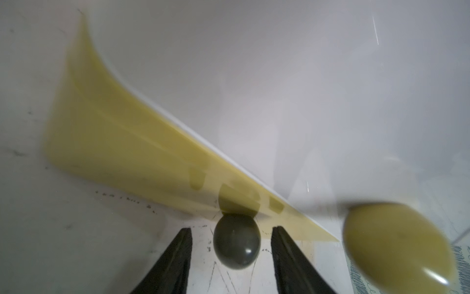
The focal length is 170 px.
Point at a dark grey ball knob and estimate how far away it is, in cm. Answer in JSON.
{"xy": [238, 242], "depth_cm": 8.7}
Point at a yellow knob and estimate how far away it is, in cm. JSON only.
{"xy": [396, 242], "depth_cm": 4.9}
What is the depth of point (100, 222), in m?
0.079
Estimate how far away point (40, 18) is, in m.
0.081
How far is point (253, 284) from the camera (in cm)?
15.1
